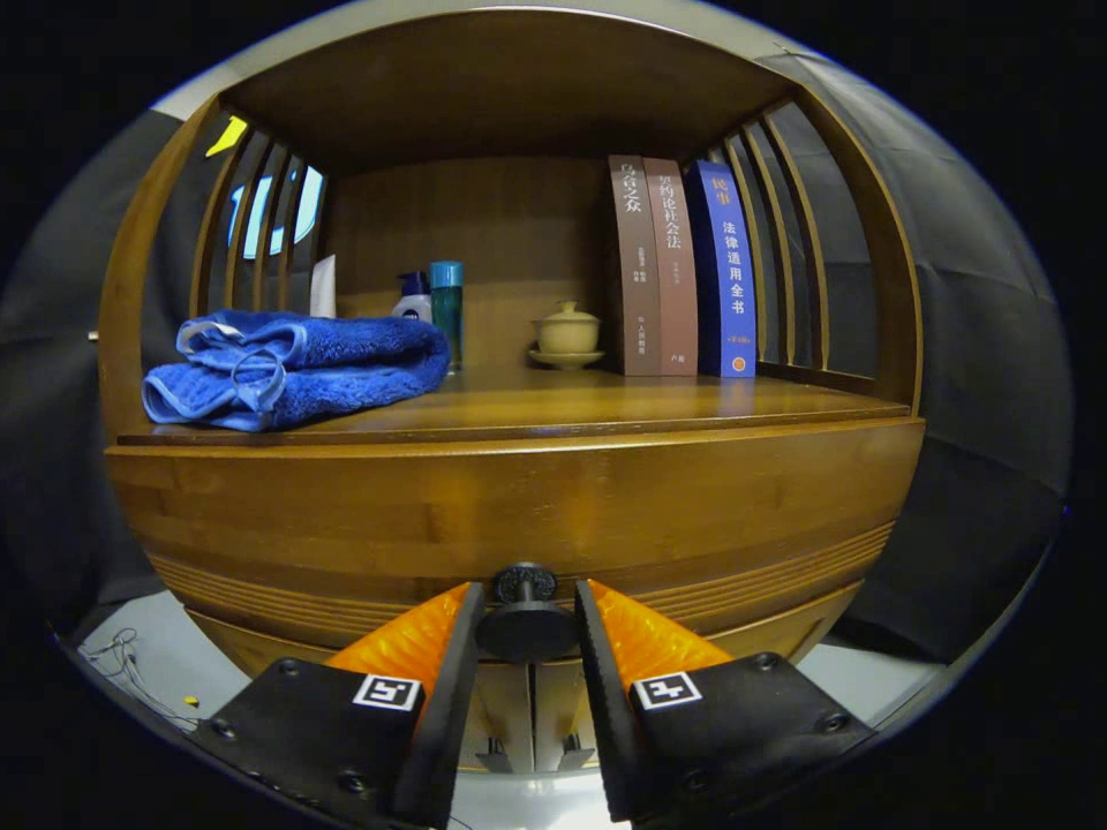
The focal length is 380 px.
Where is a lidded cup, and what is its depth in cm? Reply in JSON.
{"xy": [567, 332], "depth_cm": 38.9}
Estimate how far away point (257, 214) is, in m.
0.258
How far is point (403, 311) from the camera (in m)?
0.413
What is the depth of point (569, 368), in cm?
40.3
